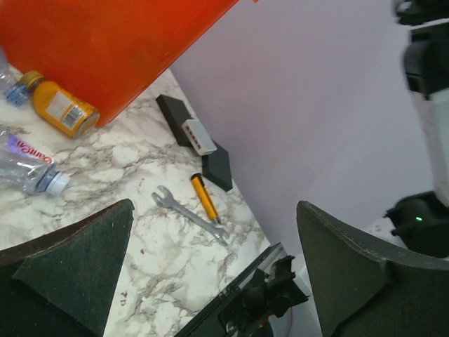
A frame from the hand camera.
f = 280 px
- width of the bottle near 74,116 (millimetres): 58
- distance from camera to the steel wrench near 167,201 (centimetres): 57.1
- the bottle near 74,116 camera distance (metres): 0.437
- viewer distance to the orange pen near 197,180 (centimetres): 68.5
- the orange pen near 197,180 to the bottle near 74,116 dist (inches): 12.7
